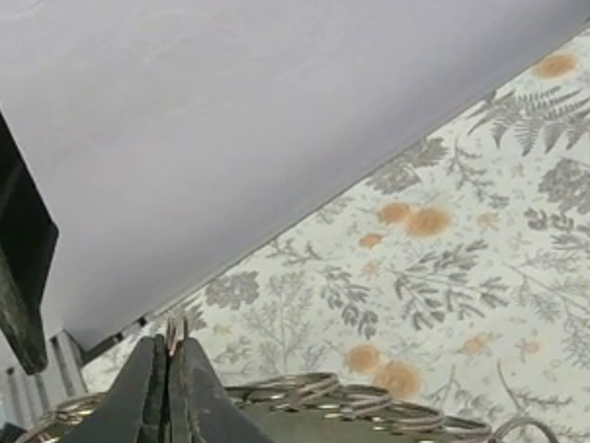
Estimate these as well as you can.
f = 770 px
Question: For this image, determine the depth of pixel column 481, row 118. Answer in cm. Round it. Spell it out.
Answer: eighty-two centimetres

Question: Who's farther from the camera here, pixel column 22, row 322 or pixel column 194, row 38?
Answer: pixel column 194, row 38

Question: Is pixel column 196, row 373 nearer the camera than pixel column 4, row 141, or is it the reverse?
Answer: pixel column 196, row 373

